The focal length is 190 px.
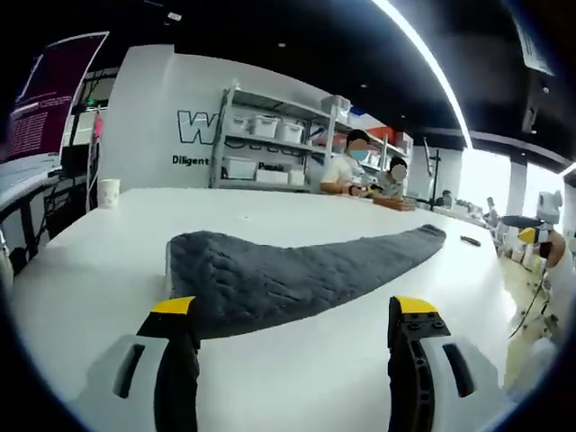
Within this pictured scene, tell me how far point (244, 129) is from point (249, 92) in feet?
1.55

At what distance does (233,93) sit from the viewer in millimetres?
1745

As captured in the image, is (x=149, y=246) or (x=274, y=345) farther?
(x=149, y=246)

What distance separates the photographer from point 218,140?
230.5 cm

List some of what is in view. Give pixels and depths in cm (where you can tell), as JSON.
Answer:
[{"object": "folded grey towel", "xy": [288, 270], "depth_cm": 21.2}, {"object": "white table", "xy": [81, 261]}]

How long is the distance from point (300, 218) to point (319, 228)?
0.09m

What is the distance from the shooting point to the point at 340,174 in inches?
63.61

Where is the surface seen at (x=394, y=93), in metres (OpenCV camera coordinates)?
(1.938, -2.299, 2.650)

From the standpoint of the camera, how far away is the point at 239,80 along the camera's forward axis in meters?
2.25

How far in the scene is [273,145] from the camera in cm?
283.2

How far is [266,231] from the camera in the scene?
0.41 meters

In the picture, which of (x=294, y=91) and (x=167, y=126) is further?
(x=294, y=91)

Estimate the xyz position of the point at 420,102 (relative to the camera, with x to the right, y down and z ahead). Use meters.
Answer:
(2.594, -2.275, 2.659)

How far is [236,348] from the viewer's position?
0.12 meters

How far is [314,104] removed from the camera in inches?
119.40

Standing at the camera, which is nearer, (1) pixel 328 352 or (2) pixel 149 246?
(1) pixel 328 352

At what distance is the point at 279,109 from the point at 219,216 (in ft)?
8.43

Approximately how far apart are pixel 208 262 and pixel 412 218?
42.11 inches
